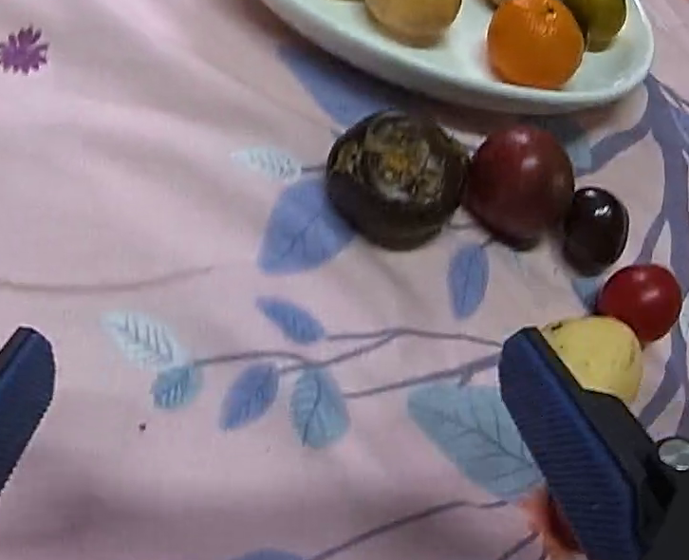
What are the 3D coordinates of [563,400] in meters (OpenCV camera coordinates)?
(0.038, 0.022, 0.096)

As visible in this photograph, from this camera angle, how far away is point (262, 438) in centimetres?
15.5

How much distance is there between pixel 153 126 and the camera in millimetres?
196

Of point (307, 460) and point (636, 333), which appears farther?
point (636, 333)

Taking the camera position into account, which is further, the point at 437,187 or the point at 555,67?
the point at 555,67

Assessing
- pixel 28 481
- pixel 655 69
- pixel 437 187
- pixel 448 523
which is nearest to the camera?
pixel 28 481

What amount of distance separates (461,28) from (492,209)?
12.4 cm

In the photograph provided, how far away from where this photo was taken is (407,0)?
0.229m

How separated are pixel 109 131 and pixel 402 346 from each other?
0.125 meters

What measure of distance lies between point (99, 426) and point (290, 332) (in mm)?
62

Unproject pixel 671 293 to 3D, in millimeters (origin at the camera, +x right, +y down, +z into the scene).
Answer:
(117, 10, 186)

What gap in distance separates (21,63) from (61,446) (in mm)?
153

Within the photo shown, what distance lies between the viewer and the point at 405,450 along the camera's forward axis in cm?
16.3

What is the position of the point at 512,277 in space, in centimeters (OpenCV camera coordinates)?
(5.9, 0.1, 20.1)

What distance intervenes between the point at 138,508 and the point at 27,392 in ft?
0.175

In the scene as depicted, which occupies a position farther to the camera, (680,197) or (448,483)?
(680,197)

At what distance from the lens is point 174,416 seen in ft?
0.498

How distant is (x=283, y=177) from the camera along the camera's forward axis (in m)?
0.199

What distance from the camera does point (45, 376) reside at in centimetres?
10.7

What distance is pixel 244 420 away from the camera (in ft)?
0.513

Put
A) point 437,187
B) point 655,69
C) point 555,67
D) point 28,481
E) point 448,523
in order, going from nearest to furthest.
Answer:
point 28,481 → point 448,523 → point 437,187 → point 555,67 → point 655,69

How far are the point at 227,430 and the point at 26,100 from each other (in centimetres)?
14.2

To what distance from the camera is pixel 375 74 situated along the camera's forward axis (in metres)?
0.218
